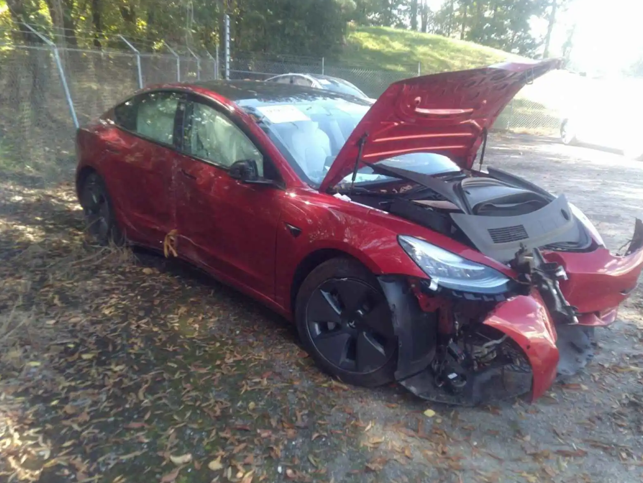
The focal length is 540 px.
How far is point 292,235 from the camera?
336cm

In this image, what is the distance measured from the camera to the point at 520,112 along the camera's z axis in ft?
65.6

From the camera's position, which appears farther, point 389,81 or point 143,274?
point 389,81

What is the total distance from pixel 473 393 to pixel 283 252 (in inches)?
55.2

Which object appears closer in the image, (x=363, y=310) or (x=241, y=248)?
(x=363, y=310)

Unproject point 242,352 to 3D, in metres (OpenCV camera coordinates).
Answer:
(-0.52, 0.73, 3.57)

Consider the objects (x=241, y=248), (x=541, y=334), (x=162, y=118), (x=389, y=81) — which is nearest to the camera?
(x=541, y=334)

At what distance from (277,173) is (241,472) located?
71.2 inches

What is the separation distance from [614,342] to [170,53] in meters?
12.5

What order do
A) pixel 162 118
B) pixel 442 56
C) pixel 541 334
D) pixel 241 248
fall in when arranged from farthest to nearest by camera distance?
pixel 442 56, pixel 162 118, pixel 241 248, pixel 541 334

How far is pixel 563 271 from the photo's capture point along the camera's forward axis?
291 cm

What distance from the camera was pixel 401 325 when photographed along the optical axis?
287 centimetres

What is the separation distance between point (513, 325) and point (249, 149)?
208cm

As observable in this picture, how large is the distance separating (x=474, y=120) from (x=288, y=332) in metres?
2.01

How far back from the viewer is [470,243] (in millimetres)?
2928

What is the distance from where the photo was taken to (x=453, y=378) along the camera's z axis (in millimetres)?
2930

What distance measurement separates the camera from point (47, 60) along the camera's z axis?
7.85 meters

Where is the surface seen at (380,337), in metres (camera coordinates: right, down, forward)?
(0.33, 0.54, 3.01)

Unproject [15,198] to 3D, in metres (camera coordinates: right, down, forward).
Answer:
(-3.72, -0.52, 6.65)

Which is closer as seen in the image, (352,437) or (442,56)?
(352,437)

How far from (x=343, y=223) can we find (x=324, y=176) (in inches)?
20.7

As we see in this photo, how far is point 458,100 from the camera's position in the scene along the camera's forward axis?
11.4 ft

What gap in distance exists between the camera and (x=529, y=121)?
19.7 metres
